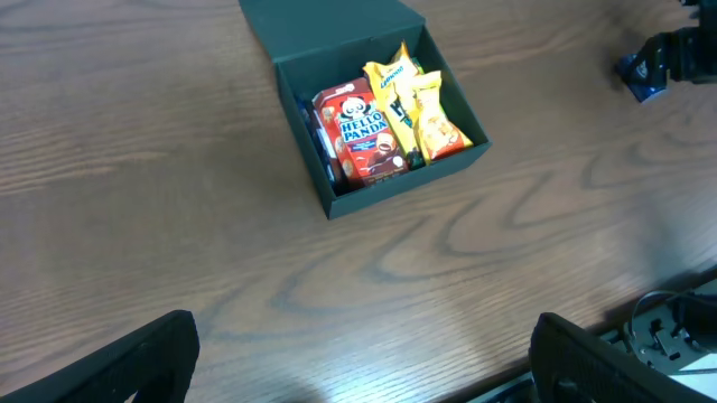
camera range to the point at column 562, row 300: 0.455 meters
distance between the point at column 234, row 157 and the point at column 615, row 38: 0.634 meters
camera proximity the point at column 316, row 160 vs the point at column 615, row 38: the point at column 316, row 160
d_depth(the point at column 234, row 157, the point at column 255, row 387): 0.072 meters
the point at column 430, row 30 distance from lens: 0.556 meters
the point at column 562, row 300 to the point at column 255, row 387 straight line: 0.381 meters
